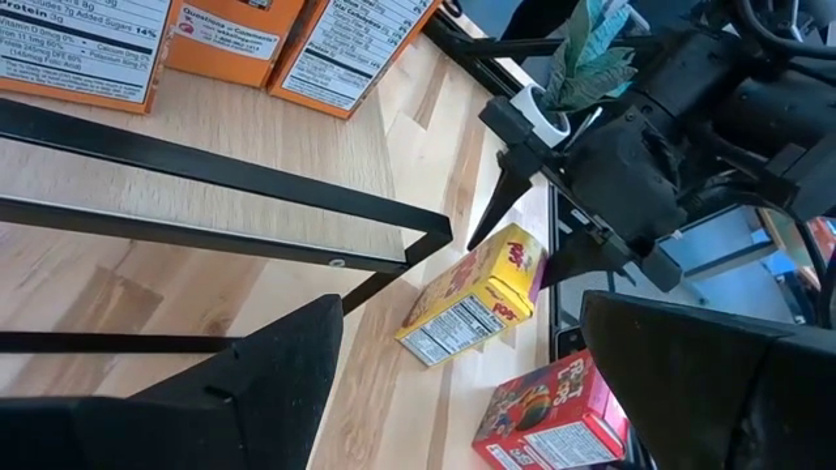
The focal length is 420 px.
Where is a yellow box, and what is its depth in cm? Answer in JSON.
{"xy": [477, 300], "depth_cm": 30.8}
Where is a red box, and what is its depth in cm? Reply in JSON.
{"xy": [555, 423], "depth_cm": 31.0}
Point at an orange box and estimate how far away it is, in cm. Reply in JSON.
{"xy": [82, 47], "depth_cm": 12.7}
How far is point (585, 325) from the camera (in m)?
0.104
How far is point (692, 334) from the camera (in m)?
0.069
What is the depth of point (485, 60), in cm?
71.1
